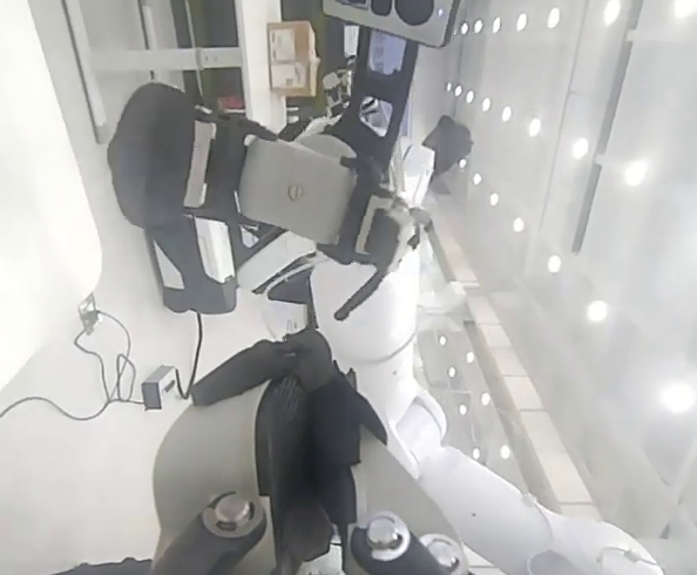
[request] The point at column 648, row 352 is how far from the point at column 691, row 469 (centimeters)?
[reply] approx. 108 centimeters
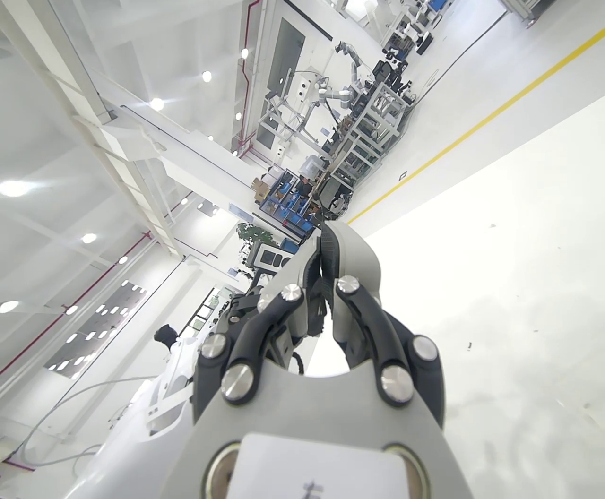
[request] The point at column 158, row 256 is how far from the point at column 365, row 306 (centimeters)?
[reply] approx. 791 centimeters
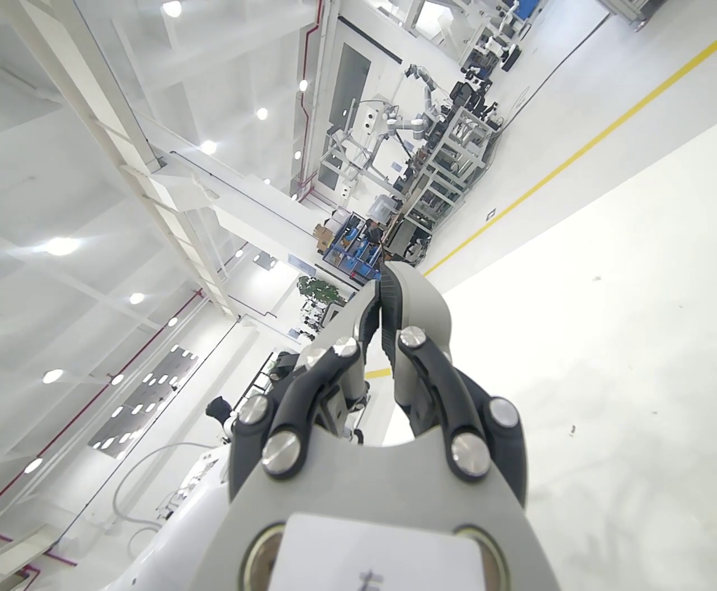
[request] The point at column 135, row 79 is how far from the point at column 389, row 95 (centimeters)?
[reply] approx. 418 centimeters
